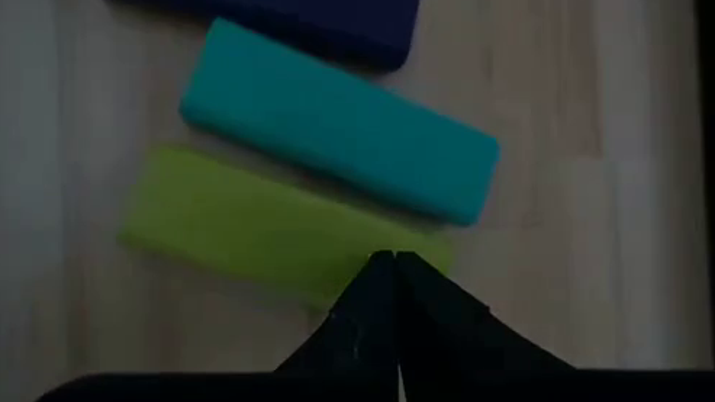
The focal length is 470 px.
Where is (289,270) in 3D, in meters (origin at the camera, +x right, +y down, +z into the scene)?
(-0.015, 0.016, 0.106)

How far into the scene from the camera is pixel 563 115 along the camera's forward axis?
14.1cm

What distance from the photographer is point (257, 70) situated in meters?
0.106

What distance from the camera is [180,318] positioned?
0.372 feet

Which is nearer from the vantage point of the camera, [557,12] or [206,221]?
[206,221]

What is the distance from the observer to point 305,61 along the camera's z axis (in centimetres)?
10.8

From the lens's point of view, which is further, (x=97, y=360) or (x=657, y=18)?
(x=657, y=18)

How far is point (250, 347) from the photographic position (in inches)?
4.61

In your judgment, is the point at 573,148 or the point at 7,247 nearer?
the point at 7,247

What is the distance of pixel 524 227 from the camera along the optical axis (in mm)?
137

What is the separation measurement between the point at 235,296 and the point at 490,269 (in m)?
0.070

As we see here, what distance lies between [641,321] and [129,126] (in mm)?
156

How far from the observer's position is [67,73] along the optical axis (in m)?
0.109

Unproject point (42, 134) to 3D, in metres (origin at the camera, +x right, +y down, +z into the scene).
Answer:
(-0.073, -0.015, 0.107)

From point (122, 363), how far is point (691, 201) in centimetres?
17.1

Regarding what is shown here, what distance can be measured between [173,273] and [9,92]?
0.184 feet

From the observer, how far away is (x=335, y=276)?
108mm

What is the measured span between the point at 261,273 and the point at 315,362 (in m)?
0.048

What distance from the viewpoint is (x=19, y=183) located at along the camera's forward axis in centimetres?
10.6

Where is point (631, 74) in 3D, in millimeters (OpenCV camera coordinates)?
(86, -39, 147)

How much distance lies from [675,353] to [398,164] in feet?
0.365
